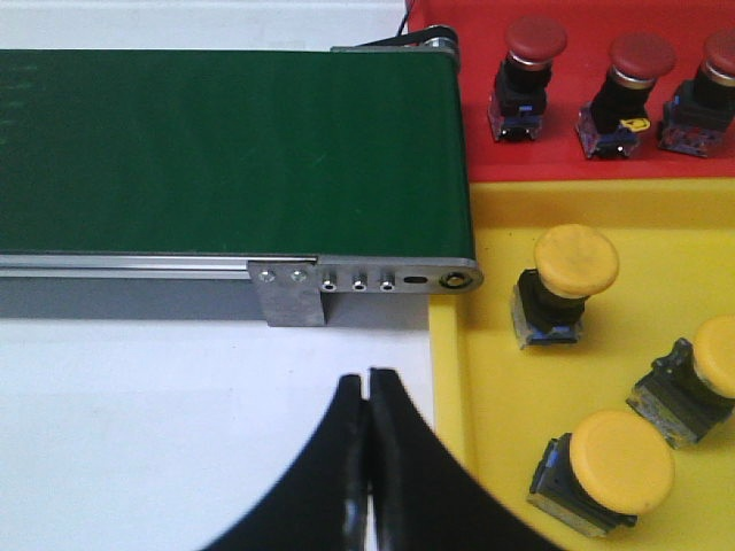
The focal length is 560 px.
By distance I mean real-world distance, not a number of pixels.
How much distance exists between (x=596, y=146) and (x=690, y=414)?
0.606 feet

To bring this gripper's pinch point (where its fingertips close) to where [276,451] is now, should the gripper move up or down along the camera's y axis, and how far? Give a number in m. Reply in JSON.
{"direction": "down", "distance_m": 0.066}

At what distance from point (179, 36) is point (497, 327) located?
0.355 metres

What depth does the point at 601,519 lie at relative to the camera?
247 mm

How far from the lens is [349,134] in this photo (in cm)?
31.4

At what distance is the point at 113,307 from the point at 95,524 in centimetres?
11.9

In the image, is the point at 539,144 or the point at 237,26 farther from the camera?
the point at 237,26

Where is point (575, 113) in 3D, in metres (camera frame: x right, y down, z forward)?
(0.155, -0.109, 0.416)

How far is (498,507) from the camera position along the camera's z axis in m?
0.069

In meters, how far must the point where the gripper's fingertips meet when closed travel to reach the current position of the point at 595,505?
0.175

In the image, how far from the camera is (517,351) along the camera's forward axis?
31.7 cm

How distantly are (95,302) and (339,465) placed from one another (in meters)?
0.304

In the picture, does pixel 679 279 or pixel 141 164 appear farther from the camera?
pixel 679 279

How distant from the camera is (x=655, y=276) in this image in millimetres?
343

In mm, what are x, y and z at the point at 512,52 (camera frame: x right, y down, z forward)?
(91, -128, 347)

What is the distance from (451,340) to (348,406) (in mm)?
202

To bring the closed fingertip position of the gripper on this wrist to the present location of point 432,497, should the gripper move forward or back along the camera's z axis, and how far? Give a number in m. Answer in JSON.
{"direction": "back", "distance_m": 0.046}

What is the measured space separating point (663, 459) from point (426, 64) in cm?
24.4

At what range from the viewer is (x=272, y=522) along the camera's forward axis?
66mm

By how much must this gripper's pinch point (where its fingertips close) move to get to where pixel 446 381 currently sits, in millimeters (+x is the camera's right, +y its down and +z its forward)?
(38, 27, 164)

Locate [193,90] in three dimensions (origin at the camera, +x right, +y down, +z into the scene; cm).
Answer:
(-9.9, -10.0, 33.1)

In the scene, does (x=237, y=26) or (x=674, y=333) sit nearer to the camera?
(x=674, y=333)

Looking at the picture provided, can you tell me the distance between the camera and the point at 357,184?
295 millimetres

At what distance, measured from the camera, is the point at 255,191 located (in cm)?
29.2

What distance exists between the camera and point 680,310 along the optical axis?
0.331m

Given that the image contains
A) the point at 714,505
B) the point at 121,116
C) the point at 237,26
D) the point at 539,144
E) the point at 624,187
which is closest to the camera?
the point at 714,505

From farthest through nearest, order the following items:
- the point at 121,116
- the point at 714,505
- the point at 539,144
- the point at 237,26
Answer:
the point at 237,26, the point at 539,144, the point at 121,116, the point at 714,505
